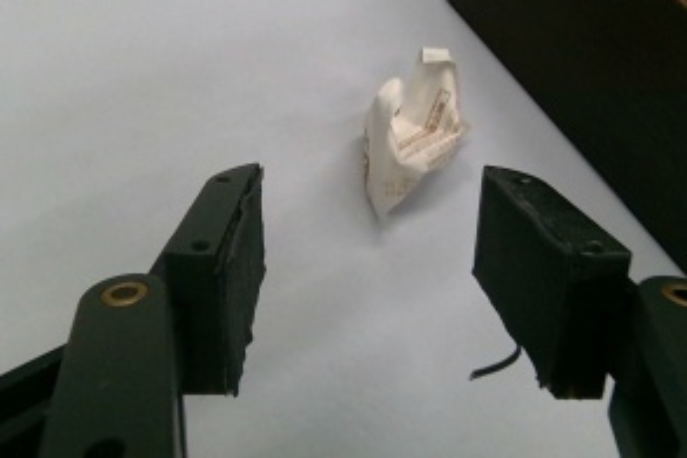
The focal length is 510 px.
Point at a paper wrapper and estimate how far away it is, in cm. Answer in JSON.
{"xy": [414, 125], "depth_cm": 15.8}
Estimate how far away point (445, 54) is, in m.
0.15
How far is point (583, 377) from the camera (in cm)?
7.2
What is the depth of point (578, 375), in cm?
7.2
